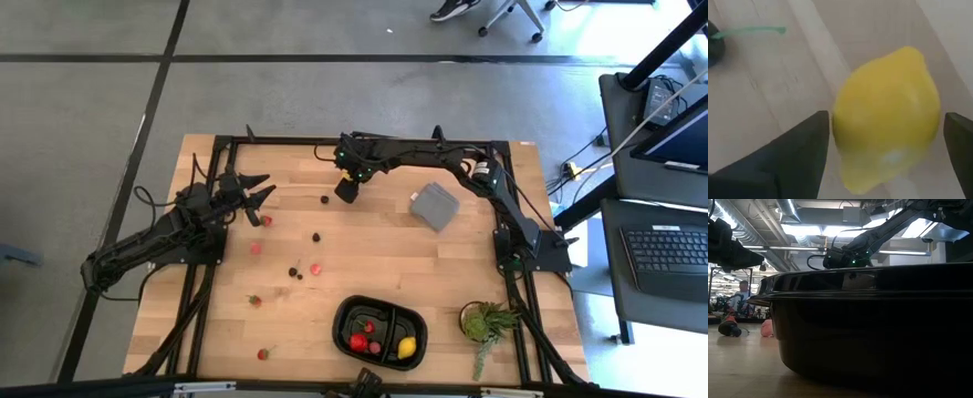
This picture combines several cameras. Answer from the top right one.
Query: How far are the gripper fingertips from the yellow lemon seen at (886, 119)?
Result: 1.6 centimetres
